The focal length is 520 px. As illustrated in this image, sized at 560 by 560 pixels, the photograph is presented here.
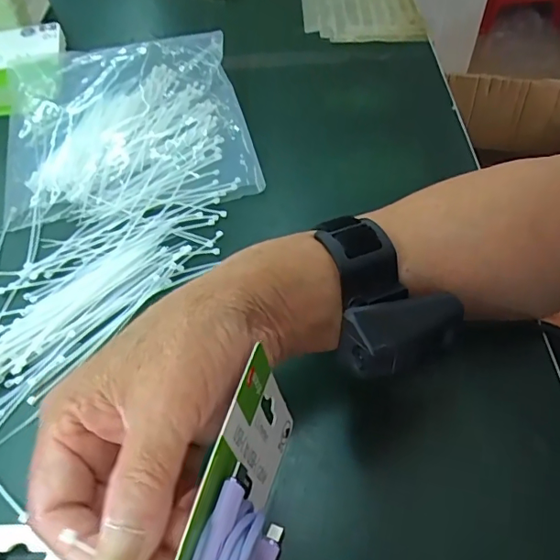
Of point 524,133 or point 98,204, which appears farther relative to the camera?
point 524,133

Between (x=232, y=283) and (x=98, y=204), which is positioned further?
(x=98, y=204)

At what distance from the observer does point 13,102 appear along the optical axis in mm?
470

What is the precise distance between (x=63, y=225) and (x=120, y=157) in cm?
7.2

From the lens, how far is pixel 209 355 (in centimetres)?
21.9

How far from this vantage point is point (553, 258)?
301 mm

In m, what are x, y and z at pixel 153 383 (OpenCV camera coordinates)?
(-0.049, 0.040, 0.208)

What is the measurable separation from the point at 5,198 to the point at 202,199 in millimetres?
157

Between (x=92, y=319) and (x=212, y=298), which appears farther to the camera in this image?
(x=92, y=319)

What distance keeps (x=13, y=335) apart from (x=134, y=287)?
80 millimetres

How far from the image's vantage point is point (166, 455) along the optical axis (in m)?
0.204

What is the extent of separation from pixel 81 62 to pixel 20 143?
104 mm

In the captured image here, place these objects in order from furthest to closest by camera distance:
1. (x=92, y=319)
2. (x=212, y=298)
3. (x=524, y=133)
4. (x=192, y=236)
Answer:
(x=524, y=133) > (x=192, y=236) > (x=92, y=319) > (x=212, y=298)

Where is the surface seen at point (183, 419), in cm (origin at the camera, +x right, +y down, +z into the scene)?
(-3.7, 5.4, 20.6)

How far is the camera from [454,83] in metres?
0.988

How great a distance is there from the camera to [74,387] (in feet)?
0.738

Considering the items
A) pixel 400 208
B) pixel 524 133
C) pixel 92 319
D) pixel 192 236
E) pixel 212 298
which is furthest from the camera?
pixel 524 133

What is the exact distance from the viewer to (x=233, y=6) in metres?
0.608

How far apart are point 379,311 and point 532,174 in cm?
14.3

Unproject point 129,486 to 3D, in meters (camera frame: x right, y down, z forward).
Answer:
(-0.055, 0.076, 0.200)

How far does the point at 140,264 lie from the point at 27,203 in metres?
0.114

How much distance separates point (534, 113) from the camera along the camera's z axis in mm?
944

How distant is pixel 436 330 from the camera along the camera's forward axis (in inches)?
10.08
